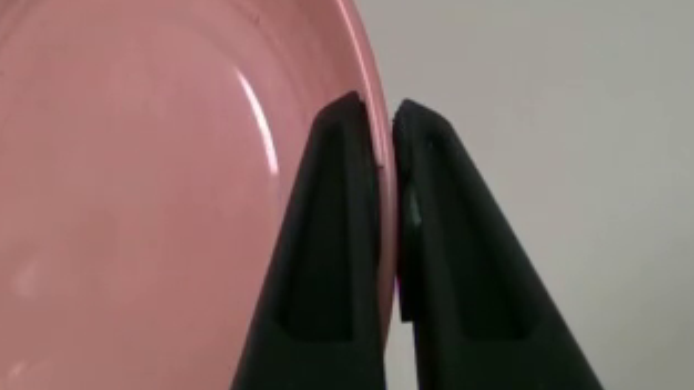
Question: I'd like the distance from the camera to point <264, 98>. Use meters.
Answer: 0.148 meters

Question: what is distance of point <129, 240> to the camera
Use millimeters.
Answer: 163 millimeters

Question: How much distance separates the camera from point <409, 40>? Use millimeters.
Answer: 532 millimeters

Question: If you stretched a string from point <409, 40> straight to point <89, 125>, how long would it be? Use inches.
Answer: 15.3 inches

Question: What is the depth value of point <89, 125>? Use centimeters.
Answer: 17.1 centimeters

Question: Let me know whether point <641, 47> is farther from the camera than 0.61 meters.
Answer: nope

